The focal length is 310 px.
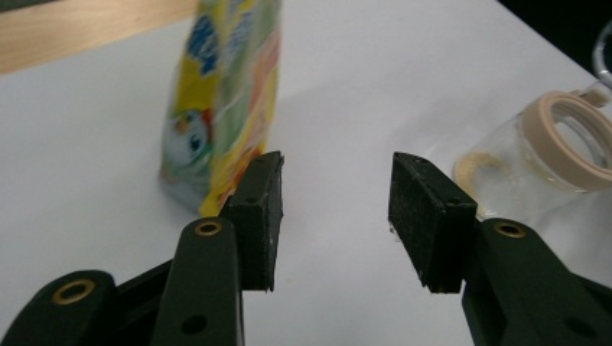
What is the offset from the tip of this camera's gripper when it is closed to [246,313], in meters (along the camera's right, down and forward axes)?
(-0.049, 0.089, 0.090)

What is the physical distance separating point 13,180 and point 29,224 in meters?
0.03

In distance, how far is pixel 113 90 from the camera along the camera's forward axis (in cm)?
25.2

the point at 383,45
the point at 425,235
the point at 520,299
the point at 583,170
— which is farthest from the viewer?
the point at 383,45

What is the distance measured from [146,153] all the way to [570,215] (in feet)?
1.34

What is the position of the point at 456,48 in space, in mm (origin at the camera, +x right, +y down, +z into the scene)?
(197, -164, 408)

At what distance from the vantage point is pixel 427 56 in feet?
1.26

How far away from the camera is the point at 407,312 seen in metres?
0.23

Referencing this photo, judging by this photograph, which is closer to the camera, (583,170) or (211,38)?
(211,38)

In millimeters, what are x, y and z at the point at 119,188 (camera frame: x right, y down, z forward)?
(-130, 10, 217)

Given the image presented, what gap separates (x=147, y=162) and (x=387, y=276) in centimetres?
20.0

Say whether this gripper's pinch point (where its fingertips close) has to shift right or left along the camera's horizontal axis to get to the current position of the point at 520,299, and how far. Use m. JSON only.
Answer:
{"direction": "right", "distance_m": 0.026}

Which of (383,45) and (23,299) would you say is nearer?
(23,299)

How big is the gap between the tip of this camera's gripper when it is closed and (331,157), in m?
0.17

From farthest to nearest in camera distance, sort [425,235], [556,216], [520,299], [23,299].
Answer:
[556,216]
[23,299]
[425,235]
[520,299]

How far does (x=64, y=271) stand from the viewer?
186 millimetres

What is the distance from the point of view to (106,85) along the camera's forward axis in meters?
0.25

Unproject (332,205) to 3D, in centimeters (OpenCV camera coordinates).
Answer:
(2.2, 2.6, 25.5)

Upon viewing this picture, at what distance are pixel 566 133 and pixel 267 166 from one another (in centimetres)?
27.9

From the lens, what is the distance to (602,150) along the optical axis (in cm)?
23.9

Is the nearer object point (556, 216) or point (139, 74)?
point (139, 74)

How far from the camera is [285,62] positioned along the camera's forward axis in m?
0.32

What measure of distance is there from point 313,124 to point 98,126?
0.566 feet

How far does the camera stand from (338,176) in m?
0.27

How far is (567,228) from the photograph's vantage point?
0.31 meters

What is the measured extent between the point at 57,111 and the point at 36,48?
8.1 centimetres

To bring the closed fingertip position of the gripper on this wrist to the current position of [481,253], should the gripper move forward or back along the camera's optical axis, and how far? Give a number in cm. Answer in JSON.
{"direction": "back", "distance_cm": 4.3}
